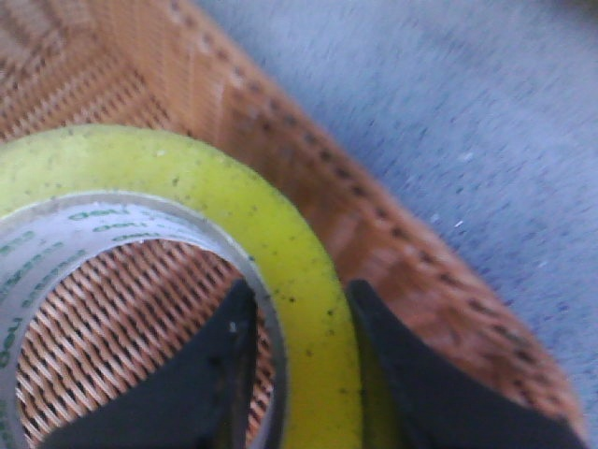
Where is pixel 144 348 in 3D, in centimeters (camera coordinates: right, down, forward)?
(-7.5, 6.9, 22.5)

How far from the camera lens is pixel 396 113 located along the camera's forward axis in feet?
0.841

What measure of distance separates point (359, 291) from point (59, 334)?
0.626 feet

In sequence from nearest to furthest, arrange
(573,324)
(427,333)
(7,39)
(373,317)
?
(373,317), (427,333), (573,324), (7,39)

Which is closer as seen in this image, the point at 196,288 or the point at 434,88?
the point at 196,288

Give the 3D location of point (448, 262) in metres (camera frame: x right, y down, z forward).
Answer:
(0.054, 0.021, 0.169)

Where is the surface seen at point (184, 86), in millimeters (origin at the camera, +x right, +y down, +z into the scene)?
(-59, -61, 235)

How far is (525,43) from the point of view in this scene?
260 mm

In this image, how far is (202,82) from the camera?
22.1 cm

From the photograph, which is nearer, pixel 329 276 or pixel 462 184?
pixel 329 276

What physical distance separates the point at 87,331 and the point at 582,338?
24.0 centimetres

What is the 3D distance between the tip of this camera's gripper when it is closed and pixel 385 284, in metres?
0.086

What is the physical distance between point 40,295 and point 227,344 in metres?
0.075

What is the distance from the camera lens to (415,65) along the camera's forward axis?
0.862 feet

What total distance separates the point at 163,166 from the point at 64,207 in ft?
0.070

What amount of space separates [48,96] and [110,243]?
0.577 ft

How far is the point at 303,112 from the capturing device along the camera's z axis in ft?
0.628

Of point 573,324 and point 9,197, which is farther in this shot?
point 573,324

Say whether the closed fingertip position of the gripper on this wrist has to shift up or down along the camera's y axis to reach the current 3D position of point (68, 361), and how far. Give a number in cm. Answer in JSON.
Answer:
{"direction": "down", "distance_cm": 4.3}

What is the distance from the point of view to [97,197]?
0.309 feet

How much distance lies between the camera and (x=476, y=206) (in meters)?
0.240

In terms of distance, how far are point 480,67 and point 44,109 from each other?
245mm

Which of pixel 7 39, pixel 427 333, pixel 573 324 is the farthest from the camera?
pixel 7 39

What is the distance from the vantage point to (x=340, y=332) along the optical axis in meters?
0.090

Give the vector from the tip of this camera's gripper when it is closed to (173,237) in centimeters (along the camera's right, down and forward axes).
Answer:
(-3.6, -2.4, 1.6)

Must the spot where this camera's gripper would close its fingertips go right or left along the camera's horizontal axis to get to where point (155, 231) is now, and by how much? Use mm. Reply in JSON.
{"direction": "left", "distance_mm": 38}

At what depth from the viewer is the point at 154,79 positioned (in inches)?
9.99
